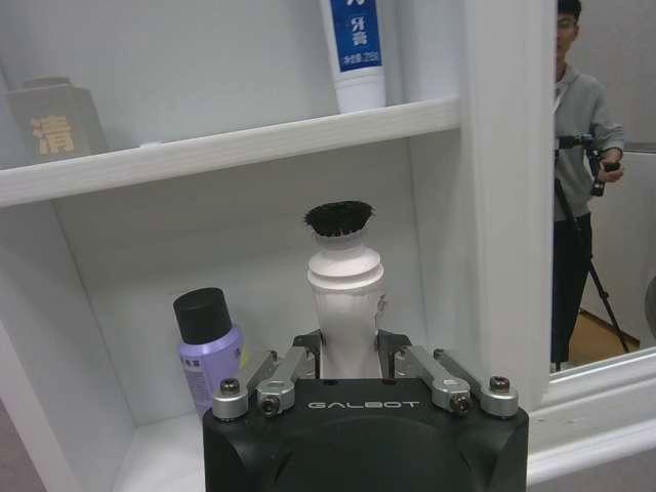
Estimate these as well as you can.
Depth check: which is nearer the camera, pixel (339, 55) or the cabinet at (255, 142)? cabinet at (255, 142)
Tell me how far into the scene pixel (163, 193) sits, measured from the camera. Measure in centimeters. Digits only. 27.8
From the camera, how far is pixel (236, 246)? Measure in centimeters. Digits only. 30.0
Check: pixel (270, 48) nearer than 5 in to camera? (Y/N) N
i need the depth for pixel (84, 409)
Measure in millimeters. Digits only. 257
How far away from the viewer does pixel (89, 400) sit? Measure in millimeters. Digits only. 266
